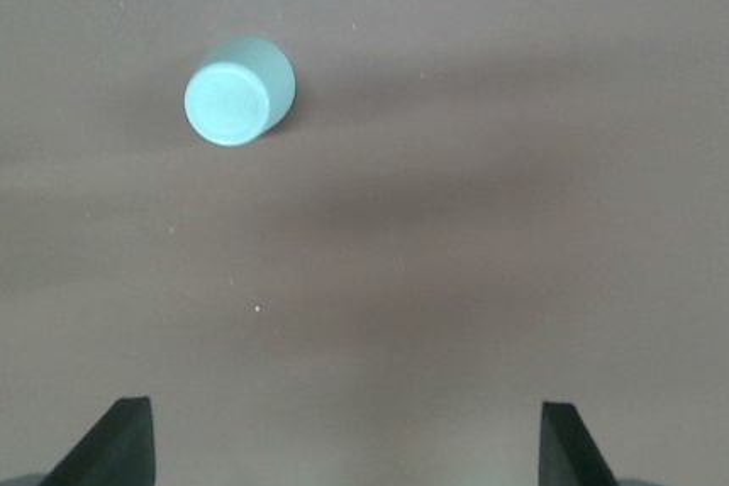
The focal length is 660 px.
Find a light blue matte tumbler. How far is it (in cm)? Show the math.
Pixel: (241, 92)
Edges: (206, 58), (272, 124)
Size in the image = sqrt((272 - 206)^2 + (124 - 58)^2) = 93 px
Actual size: about 6.1 cm
Depth = focal length * actual size / size in the image = 660 * 6.1 / 93 = 43.3 cm
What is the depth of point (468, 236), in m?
0.558
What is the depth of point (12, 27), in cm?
49.3
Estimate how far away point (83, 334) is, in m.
0.573
